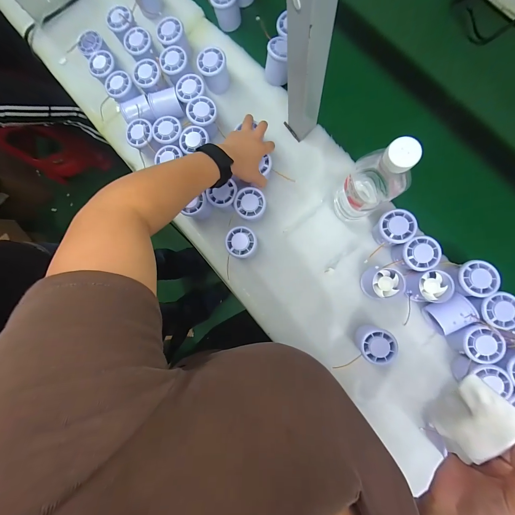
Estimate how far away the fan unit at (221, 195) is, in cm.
47.6
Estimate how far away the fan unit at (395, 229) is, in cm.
43.3
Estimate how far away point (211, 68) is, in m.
0.478
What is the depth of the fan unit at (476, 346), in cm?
40.5
